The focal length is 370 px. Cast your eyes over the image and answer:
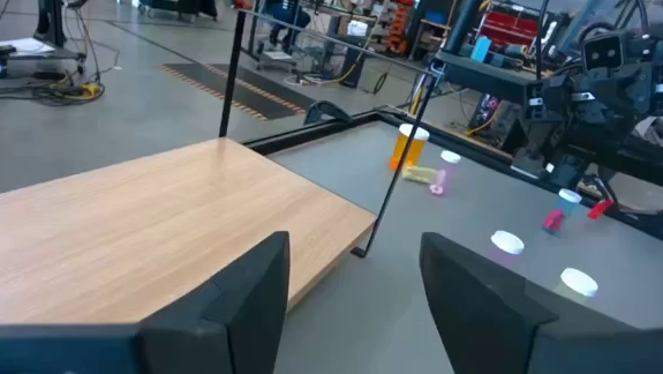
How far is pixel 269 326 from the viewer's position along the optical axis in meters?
0.081

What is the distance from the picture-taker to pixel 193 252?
0.704 feet

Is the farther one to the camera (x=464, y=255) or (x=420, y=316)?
(x=420, y=316)

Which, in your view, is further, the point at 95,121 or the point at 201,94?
the point at 201,94

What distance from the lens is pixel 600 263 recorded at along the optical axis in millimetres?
390

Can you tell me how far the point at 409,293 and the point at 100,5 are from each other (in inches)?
166.40

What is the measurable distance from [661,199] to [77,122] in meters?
2.205

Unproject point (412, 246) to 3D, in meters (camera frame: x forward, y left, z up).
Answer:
(0.329, -0.070, -0.052)

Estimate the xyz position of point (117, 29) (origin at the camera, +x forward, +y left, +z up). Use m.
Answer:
(3.131, 1.850, 1.356)

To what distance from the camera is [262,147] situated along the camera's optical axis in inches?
16.27

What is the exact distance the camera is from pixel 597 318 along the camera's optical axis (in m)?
0.062

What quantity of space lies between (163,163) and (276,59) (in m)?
3.267

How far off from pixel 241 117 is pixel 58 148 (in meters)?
0.981

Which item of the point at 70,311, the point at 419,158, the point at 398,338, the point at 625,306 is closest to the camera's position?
the point at 70,311

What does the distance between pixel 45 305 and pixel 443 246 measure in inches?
7.09

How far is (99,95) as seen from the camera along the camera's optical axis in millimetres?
2115

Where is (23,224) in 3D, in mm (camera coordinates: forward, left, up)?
(202, 172, -21)

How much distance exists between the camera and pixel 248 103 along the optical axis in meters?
2.506

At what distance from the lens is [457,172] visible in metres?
0.471

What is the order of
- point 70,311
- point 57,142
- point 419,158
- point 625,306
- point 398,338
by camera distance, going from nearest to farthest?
point 70,311 < point 398,338 < point 625,306 < point 419,158 < point 57,142

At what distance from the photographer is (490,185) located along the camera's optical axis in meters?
0.457

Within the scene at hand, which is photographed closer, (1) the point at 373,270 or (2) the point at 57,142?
(1) the point at 373,270

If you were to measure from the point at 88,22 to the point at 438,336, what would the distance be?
12.473 feet
